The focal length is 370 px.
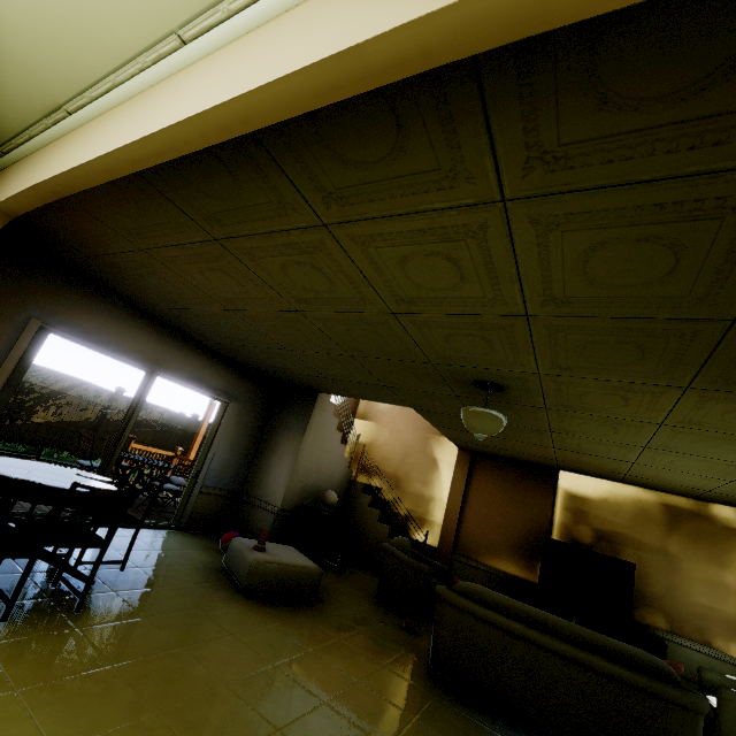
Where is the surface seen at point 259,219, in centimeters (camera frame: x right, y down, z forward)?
(-67, -92, 227)

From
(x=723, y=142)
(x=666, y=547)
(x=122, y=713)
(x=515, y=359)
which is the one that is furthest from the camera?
(x=666, y=547)

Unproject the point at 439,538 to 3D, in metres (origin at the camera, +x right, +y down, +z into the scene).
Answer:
(1.50, 3.56, 7.66)

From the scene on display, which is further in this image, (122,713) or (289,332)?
(289,332)

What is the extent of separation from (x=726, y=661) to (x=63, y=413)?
1620 cm

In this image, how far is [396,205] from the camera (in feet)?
6.01

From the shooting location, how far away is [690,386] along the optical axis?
2.68 meters

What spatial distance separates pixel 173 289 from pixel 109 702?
10.9 feet

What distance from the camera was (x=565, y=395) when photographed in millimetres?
3516

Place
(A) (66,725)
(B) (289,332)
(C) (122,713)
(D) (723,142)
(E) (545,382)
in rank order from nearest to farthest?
(D) (723,142), (A) (66,725), (C) (122,713), (E) (545,382), (B) (289,332)

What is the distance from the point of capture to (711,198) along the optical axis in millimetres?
1347

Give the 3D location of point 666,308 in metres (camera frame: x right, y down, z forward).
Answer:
(1.60, -0.32, 1.97)

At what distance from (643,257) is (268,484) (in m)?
6.27

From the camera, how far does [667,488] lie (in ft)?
19.6

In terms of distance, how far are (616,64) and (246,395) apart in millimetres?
6469

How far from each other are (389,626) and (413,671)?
3.31ft

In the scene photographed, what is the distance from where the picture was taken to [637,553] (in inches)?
245

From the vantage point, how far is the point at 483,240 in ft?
6.20

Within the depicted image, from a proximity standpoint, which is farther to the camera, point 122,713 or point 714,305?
point 122,713

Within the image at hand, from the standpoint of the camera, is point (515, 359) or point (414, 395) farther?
point (414, 395)

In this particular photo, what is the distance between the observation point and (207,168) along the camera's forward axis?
198 cm

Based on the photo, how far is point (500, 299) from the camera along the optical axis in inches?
92.0

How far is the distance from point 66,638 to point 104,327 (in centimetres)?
346
